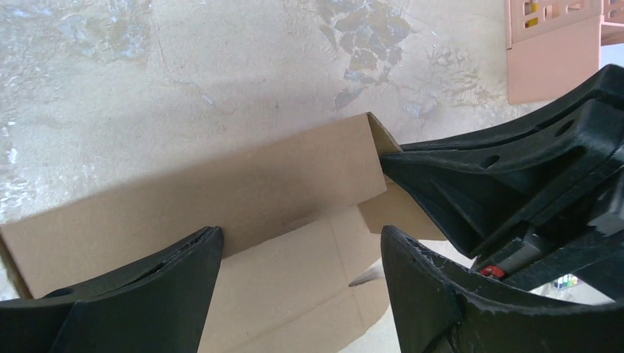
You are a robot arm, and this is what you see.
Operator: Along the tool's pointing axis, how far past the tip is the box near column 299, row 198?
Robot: 2.3 cm
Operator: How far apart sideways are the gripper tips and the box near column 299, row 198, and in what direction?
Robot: left: 0.1 cm
